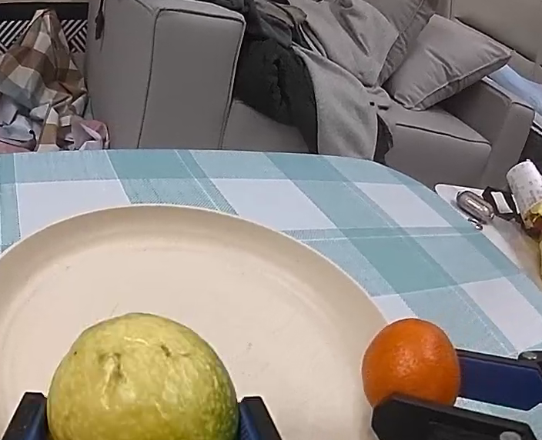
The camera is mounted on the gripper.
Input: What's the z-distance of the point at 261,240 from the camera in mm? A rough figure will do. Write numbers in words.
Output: Two hundred seventy-one millimetres.
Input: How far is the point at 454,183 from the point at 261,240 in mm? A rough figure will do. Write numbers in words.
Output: One thousand two hundred eighty-six millimetres.
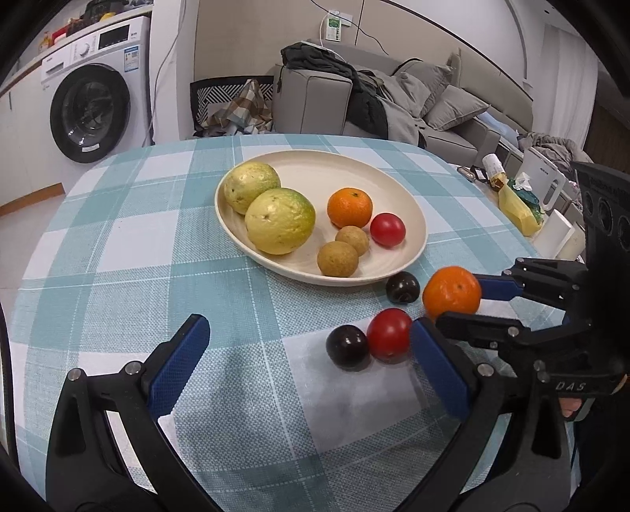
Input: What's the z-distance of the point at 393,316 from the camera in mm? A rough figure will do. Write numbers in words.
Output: One hundred thirty-two millimetres.
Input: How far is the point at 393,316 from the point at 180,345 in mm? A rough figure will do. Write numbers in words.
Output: One hundred twelve millimetres.
